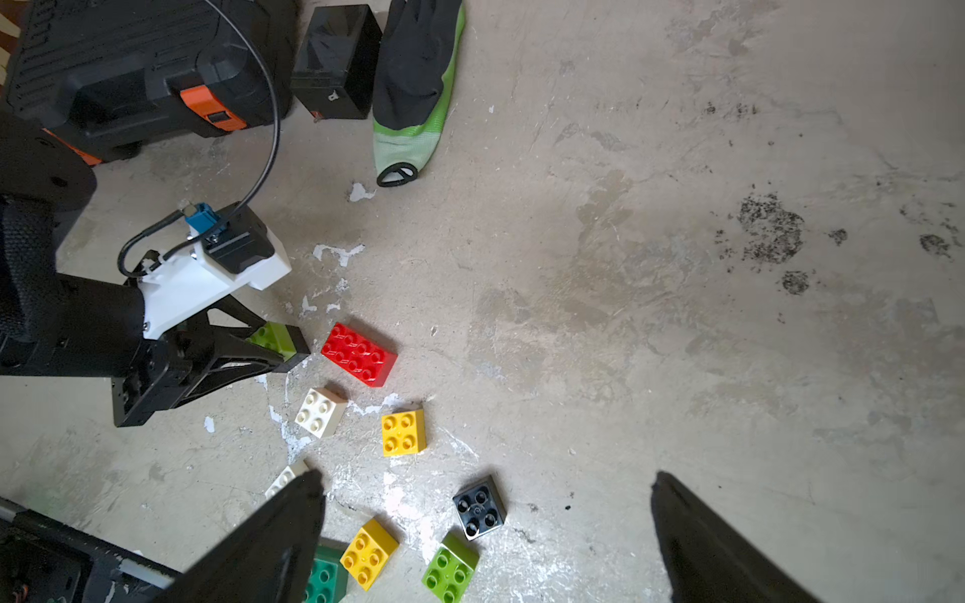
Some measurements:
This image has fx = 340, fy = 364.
[request] How wide is the yellow brick seen at <373, 545> from the gripper's point of view? Reply in plain English.
[reply] I'd say 1.2in.
[request] Depth check: which is nearer the camera, the yellow brick seen at <373, 545> or the glove seen at <423, 26>? Reply in plain English.
[reply] The yellow brick.
[request] Distance of the small black box seen at <333, 76> from the lens? Reply in plain English.
[reply] 13.7in.
